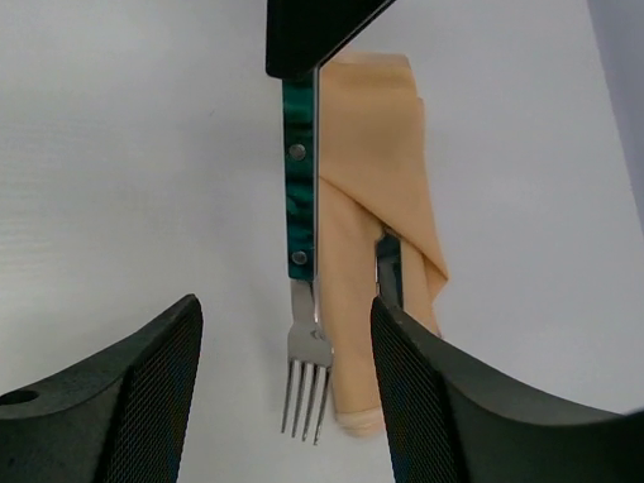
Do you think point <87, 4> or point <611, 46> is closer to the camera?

point <87, 4>

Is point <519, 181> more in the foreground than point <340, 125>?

No.

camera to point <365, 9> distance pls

Roughly 15.1 cm.

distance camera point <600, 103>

Its depth is about 56.0 cm.

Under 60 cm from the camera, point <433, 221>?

Yes.

